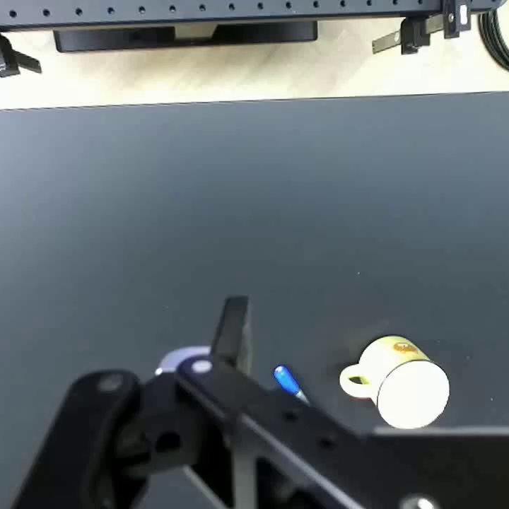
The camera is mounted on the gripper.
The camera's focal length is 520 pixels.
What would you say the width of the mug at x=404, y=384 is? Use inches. 4.7
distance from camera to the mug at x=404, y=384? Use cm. 61.1
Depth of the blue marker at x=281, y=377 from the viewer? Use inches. 26.1
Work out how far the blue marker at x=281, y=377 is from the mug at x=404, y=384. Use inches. 6.1
